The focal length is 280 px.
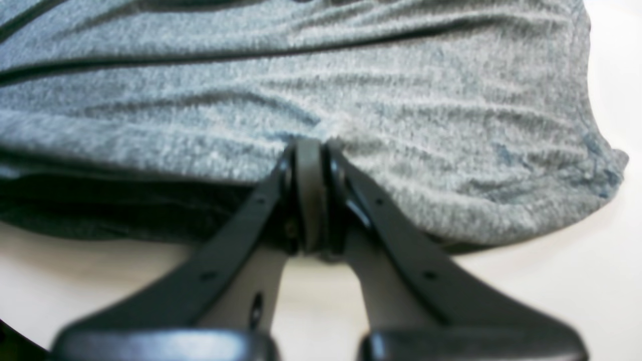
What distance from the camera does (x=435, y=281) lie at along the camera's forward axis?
0.180 ft

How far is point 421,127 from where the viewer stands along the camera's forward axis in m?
0.191

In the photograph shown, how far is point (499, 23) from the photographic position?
0.220 metres

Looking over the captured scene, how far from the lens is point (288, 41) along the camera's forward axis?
20.9 cm

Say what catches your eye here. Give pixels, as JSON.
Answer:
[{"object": "shirt", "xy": [351, 100]}]

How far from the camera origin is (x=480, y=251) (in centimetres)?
18.2

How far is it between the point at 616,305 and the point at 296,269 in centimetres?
21.5

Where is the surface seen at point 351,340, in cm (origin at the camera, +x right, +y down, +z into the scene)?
(1.9, 10.5, 18.0)

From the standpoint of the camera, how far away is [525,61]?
0.214 m

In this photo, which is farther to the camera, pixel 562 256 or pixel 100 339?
pixel 562 256

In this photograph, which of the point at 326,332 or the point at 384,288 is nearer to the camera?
the point at 384,288

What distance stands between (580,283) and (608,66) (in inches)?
7.45

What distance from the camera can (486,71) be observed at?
0.689ft

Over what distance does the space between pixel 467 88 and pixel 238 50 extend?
174 mm

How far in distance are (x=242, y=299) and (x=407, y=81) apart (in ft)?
0.630

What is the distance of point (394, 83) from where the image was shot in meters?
0.203

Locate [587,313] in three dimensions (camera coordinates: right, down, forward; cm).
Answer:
(17.4, 8.7, 17.8)

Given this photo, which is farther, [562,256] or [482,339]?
[562,256]
